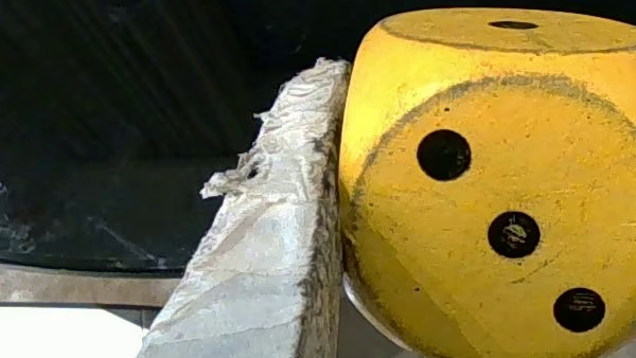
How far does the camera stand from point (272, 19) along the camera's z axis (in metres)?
0.38

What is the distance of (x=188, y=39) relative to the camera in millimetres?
387

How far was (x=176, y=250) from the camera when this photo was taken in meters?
0.33

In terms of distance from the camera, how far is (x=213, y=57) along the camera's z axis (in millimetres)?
377

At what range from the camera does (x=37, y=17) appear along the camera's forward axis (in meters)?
0.41

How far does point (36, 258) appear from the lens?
13.46 inches

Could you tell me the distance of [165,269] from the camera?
32.7cm

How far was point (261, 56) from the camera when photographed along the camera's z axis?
0.37 m

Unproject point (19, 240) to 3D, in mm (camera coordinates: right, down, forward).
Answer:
(-135, 28, 347)

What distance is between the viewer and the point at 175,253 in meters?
0.33
